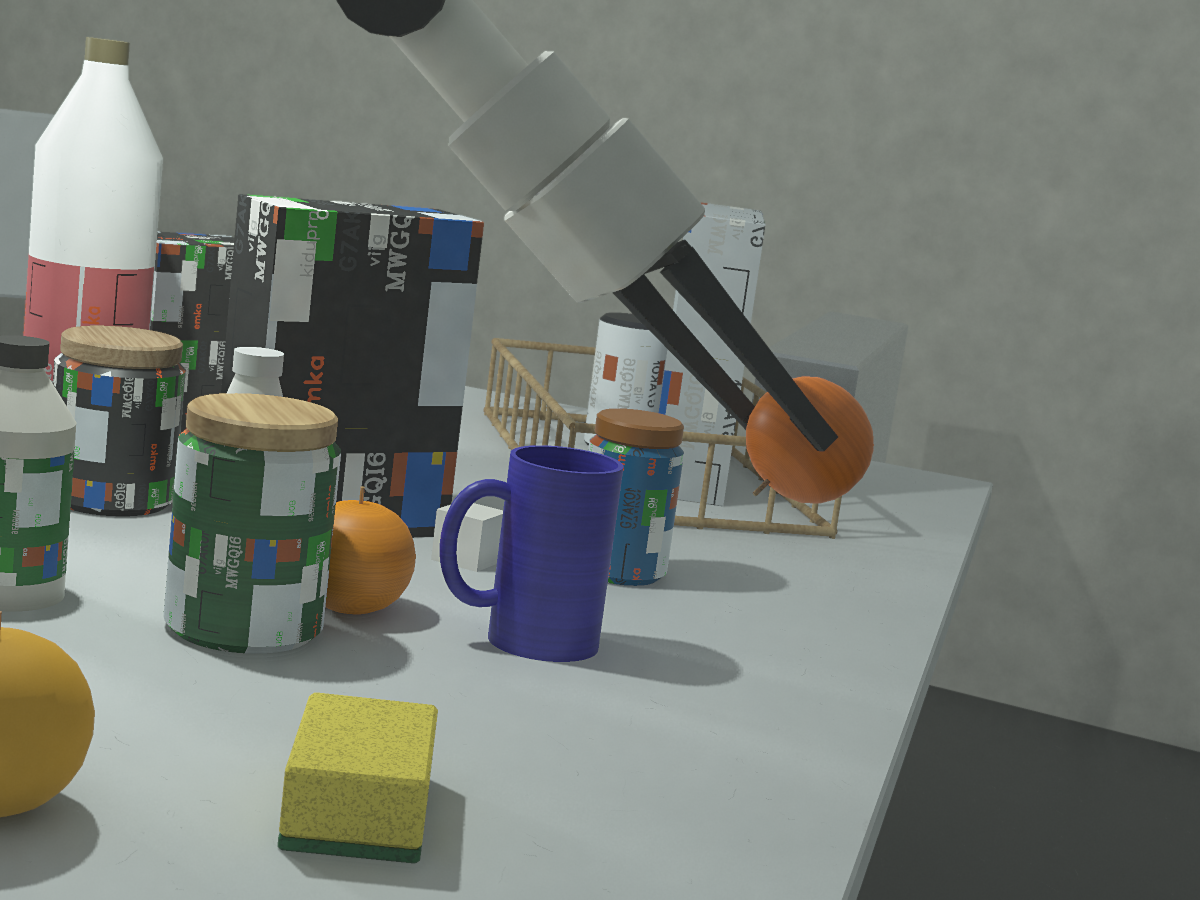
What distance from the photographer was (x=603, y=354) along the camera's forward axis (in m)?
1.580

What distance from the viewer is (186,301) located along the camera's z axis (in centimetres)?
138.1

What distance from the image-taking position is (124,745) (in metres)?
0.818

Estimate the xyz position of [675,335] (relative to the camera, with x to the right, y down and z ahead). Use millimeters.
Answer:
(38, -58, 891)

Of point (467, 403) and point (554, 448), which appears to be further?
point (467, 403)

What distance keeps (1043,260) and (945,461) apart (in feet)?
1.300

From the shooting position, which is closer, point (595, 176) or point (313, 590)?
point (595, 176)

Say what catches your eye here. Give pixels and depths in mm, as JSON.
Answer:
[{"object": "cube", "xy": [473, 537], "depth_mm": 1167}]

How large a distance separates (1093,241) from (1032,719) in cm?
84.6

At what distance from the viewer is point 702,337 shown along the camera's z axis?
1419 mm

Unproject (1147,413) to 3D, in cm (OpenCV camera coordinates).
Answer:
(94.0, -6.3, 300.9)

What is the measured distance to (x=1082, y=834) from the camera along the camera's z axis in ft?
8.612

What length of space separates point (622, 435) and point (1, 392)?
39.8 cm

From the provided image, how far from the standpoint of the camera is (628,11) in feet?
10.684

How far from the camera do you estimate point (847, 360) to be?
2006 millimetres

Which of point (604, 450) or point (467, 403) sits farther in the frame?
point (467, 403)

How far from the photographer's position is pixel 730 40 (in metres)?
3.191

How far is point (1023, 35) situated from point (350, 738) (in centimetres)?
252.4
